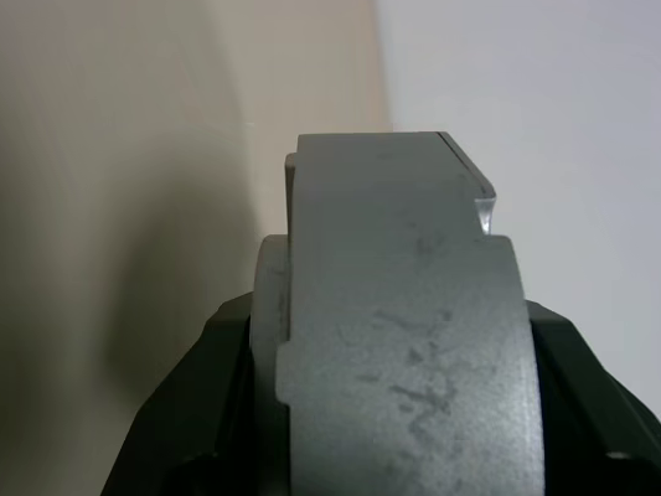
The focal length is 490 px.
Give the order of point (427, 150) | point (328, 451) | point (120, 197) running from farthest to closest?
point (120, 197) > point (427, 150) > point (328, 451)

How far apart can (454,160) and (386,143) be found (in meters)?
0.013

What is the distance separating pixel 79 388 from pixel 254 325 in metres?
0.048

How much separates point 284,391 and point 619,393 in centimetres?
4.3

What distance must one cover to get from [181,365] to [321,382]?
0.022 meters

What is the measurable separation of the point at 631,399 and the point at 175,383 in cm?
6.0

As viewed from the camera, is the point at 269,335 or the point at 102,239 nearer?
the point at 269,335

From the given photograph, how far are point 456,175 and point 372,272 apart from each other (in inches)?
0.92

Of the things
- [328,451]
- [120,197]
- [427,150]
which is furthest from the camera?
[120,197]

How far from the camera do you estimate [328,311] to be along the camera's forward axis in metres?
0.061

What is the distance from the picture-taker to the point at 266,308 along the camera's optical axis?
0.070 metres

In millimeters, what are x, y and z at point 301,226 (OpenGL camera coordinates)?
(-4, 3, -67)

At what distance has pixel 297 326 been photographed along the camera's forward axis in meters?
0.060

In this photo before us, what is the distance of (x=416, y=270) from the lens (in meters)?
0.064

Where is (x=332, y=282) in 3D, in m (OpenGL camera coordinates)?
(0.000, -0.005, -0.063)

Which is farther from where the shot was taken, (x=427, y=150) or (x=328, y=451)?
(x=427, y=150)

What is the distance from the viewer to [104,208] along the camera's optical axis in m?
0.111

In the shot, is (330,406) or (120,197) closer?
(330,406)

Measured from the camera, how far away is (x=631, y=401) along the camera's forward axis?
0.062m

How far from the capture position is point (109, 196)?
112 millimetres

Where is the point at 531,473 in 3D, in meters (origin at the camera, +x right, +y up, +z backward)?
(0.024, -0.027, -0.056)

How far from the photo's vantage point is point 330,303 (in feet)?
0.201

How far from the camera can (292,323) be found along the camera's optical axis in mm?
60
